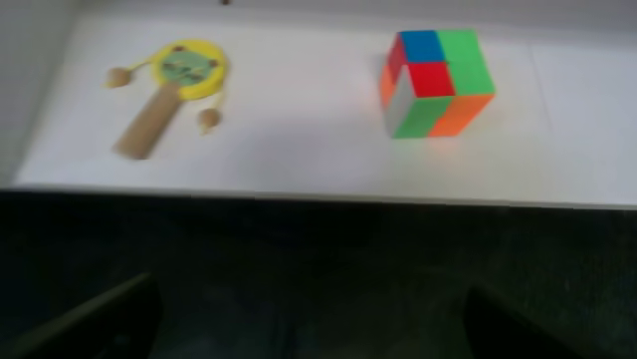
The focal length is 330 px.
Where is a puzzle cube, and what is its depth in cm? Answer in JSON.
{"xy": [436, 85], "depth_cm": 19.3}
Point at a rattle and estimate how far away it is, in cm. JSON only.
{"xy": [189, 64], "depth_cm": 23.7}
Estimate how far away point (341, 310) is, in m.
0.272
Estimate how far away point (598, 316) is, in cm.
28.4
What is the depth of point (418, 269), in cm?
28.9
